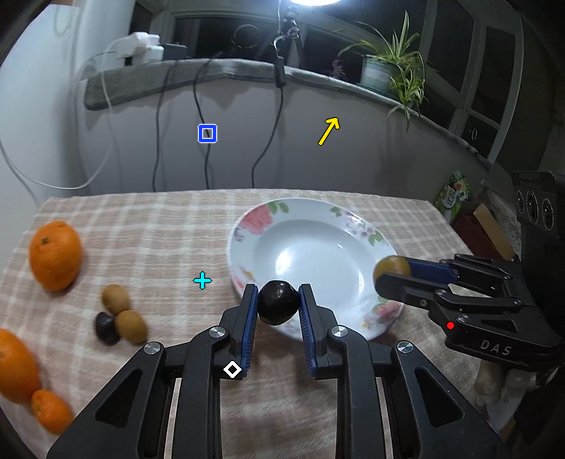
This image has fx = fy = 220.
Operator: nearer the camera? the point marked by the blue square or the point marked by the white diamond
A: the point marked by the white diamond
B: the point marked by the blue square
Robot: A
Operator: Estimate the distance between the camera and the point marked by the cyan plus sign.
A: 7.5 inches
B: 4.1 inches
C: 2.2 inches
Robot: A
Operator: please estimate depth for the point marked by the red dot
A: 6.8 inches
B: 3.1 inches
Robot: B
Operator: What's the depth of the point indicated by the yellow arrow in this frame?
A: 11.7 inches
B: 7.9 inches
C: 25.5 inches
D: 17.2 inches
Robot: D
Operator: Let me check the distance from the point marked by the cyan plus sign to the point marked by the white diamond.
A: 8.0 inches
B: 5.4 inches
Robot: B
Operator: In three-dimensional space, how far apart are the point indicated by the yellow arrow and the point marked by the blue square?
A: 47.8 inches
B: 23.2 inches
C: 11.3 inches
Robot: C
